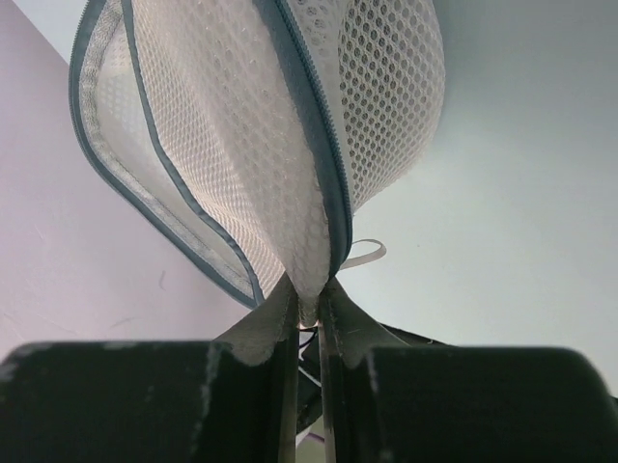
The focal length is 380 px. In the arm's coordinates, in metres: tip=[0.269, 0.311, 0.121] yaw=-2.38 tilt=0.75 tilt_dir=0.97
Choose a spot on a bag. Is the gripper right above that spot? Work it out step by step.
Bag: pixel (247, 121)
Going straight down, the gripper lands at: (447, 128)
Offset right in the picture ≈ -0.021 m
Offset up in the picture ≈ 0.065 m
Picture right, in the arm's axes = (cos(yaw), sin(yaw)) = (cos(-2.38), sin(-2.38)) = (-0.724, -0.690)
Picture up, in the arm's axes = (-sin(yaw), cos(yaw)) = (0.690, -0.724)
Move = offset right · picture right + offset up · picture up = -0.021 · (-0.724, -0.690) + 0.065 · (0.690, -0.724) = (0.060, -0.033) m
New position = tip + move = (0.269, 0.311) + (0.060, -0.033) = (0.329, 0.278) m
Length of the move = √(0.060² + (-0.033)²) = 0.068 m
Lined up (within 0.02 m)? 0.068 ≥ 0.02, so no
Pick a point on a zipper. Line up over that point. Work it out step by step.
Zipper: pixel (312, 74)
Going straight down, the gripper lands at: (447, 128)
Offset right in the picture ≈ -0.011 m
Offset up in the picture ≈ 0.075 m
Picture right, in the arm's axes = (cos(yaw), sin(yaw)) = (cos(-2.38), sin(-2.38)) = (-0.724, -0.690)
Picture up, in the arm's axes = (-sin(yaw), cos(yaw)) = (0.690, -0.724)
Move = offset right · picture right + offset up · picture up = -0.011 · (-0.724, -0.690) + 0.075 · (0.690, -0.724) = (0.060, -0.047) m
New position = tip + move = (0.269, 0.311) + (0.060, -0.047) = (0.329, 0.264) m
Length of the move = √(0.060² + (-0.047)²) = 0.076 m
Lined up before moving (within 0.02 m)? 0.076 ≥ 0.02, so no
